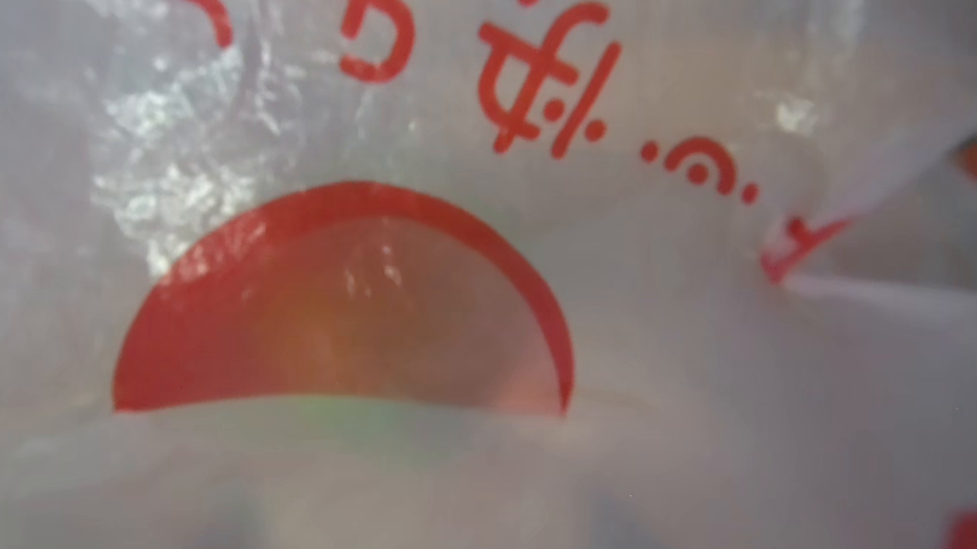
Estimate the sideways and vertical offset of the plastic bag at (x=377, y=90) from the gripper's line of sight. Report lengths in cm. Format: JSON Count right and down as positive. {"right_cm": -0.5, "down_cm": -7.1}
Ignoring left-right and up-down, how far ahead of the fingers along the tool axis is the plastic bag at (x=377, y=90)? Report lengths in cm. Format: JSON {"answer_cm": 1.9}
